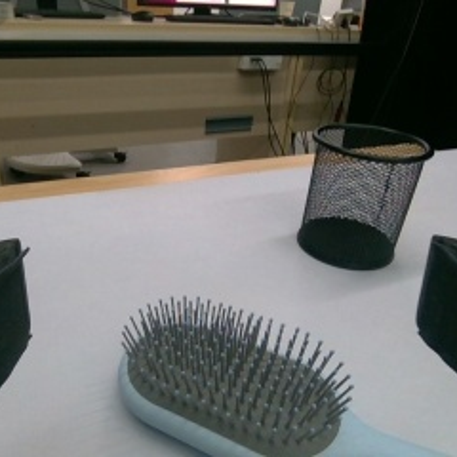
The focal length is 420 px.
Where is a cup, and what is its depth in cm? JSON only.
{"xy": [370, 158], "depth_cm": 29.2}
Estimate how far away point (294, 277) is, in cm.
32.5
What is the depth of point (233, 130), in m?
1.66
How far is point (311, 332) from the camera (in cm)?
27.0
